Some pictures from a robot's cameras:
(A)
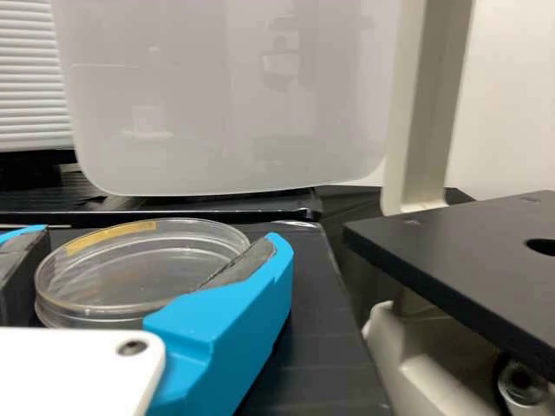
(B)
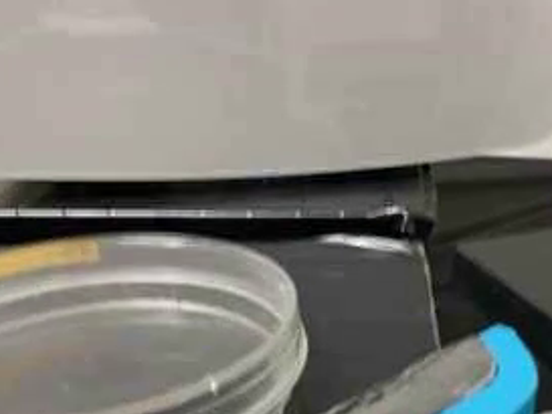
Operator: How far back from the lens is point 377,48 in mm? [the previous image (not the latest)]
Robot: It's about 339 mm away.
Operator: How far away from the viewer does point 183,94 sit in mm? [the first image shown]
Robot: Close to 302 mm.
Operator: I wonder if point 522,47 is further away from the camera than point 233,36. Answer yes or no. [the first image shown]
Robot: yes
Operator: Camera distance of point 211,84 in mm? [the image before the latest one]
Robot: Point 211,84 sits about 307 mm away.
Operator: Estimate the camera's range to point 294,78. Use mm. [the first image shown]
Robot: Somewhere near 325 mm.
